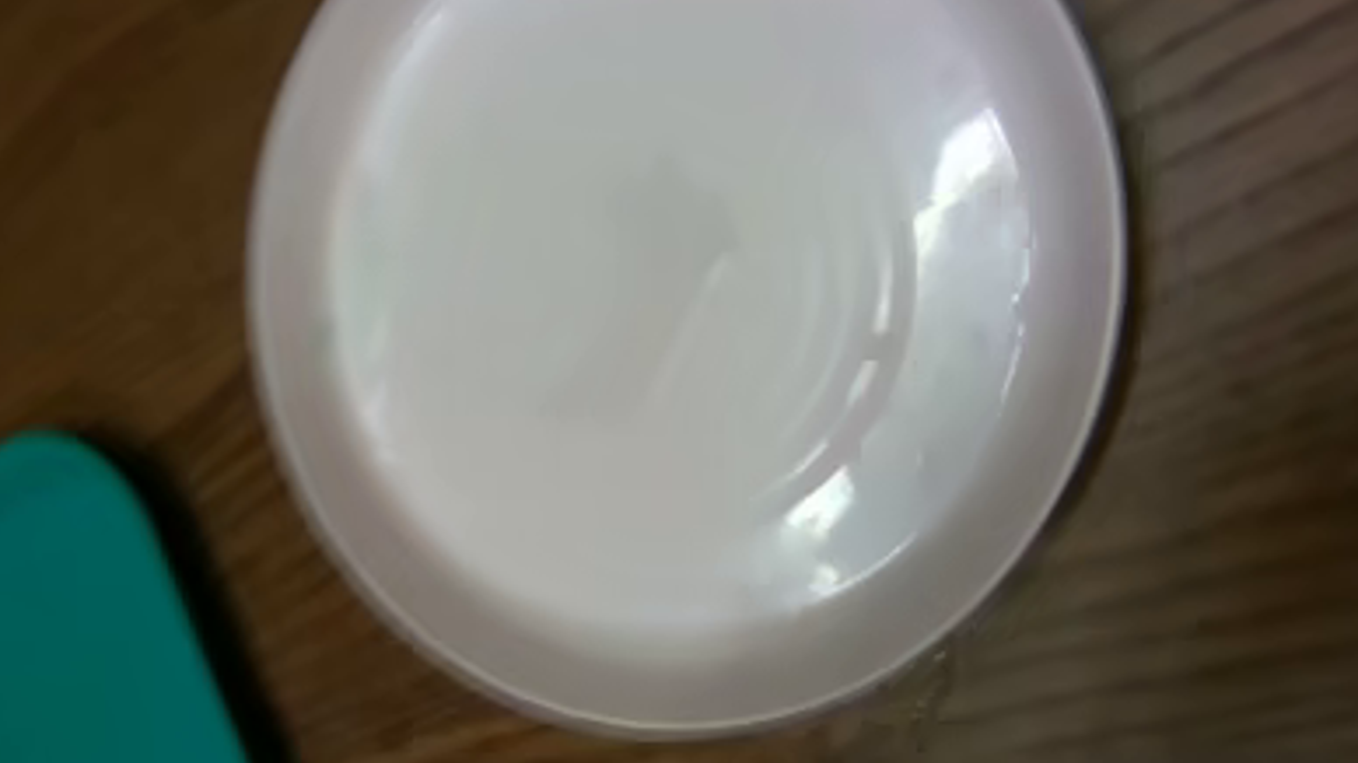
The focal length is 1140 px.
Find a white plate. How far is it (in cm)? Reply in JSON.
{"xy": [691, 190], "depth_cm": 25.0}
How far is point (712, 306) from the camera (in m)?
0.25
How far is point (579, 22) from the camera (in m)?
0.25
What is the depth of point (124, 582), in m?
0.35
